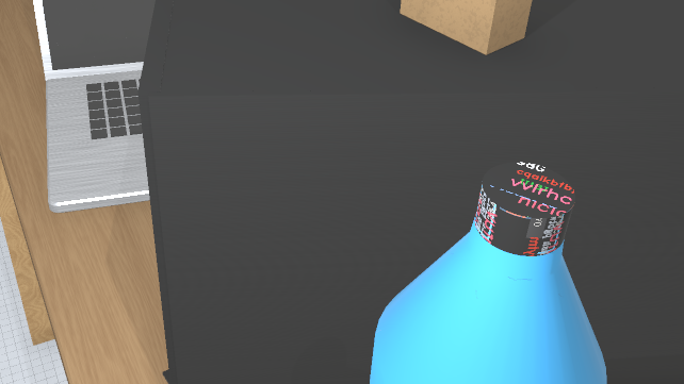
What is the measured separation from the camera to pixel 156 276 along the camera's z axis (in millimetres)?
661

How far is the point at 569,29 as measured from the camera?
0.471 meters

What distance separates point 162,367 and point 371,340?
0.562 feet

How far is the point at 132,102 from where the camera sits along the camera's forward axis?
84.8cm

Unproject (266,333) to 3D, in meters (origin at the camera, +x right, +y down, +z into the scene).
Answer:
(-0.047, 0.088, 0.498)

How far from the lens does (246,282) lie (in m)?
0.469

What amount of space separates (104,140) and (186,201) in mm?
398

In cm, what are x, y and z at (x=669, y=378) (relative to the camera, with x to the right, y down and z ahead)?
(23.3, 13.2, 57.1)

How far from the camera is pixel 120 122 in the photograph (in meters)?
0.816

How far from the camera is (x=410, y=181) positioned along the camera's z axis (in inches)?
17.16

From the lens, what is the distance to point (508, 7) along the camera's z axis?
430 mm

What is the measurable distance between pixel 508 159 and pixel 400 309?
162mm

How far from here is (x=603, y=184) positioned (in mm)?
452

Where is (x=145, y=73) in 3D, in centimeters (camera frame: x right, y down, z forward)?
(-10.0, -6.0, 40.2)

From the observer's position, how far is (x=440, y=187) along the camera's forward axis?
441mm

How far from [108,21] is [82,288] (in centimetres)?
36.4
